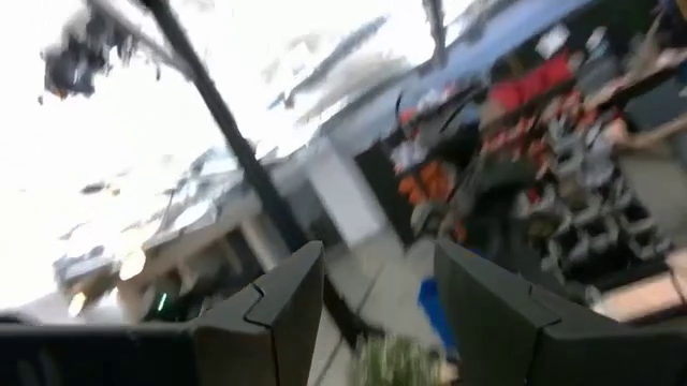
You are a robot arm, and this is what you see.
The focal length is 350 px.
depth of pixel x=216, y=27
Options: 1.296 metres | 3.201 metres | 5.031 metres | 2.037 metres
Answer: 3.201 metres
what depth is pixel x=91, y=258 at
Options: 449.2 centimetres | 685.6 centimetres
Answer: 449.2 centimetres
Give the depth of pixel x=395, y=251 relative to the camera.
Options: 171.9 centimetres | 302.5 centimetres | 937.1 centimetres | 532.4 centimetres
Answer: 532.4 centimetres
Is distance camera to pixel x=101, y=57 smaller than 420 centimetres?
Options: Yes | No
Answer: Yes
